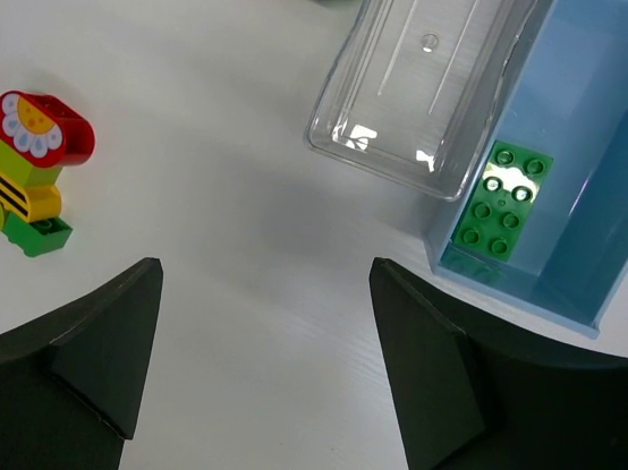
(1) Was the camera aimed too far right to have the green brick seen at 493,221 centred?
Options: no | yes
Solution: no
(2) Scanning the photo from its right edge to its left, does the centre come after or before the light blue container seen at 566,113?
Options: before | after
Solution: after
